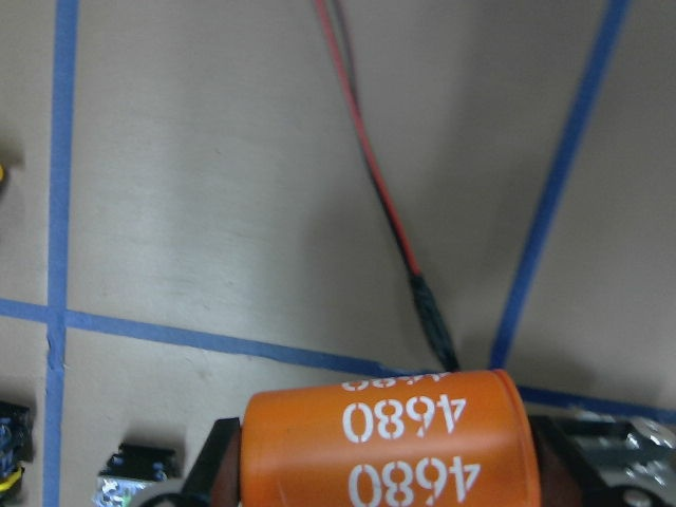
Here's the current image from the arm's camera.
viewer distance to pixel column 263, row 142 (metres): 0.24
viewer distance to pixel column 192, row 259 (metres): 0.26
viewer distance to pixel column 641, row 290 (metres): 0.27
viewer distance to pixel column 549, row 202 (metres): 0.25
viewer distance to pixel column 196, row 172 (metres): 0.25
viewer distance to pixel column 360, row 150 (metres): 0.25
